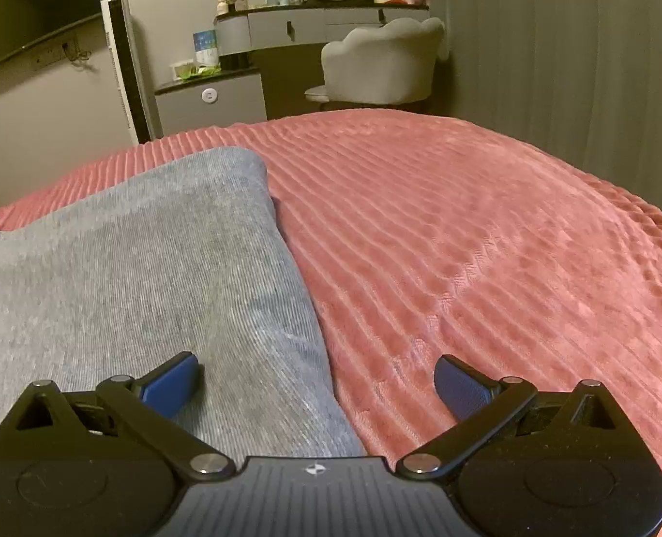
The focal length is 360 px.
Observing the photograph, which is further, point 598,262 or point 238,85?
point 238,85

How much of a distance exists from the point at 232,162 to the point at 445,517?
24.8 cm

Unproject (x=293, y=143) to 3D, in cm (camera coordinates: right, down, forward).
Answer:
(-4.2, -14.2, 39.4)

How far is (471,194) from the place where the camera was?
27.1 centimetres

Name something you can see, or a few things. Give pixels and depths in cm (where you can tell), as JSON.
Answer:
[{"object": "wall TV", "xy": [24, 9]}, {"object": "grey chair", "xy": [378, 61], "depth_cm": 107.6}, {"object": "grey ribbed pants", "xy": [116, 275]}, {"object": "pink bed cover", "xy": [479, 246], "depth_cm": 21.2}]

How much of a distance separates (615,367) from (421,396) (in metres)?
0.100

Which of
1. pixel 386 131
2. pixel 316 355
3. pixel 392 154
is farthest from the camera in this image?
pixel 386 131

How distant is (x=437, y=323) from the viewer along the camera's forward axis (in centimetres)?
16.6

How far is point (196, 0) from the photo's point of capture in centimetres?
120.8

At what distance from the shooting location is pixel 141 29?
1.204 m

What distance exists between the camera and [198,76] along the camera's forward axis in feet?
4.079

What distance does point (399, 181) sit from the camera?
29.5cm

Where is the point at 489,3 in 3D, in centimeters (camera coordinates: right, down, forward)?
(55.9, -92.3, 91.8)

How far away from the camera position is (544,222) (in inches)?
9.16

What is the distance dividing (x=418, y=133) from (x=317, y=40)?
106.8 cm

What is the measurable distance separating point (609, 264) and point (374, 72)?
1.138m

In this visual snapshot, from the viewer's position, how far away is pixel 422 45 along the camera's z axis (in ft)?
3.453

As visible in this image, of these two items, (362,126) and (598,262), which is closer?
(598,262)
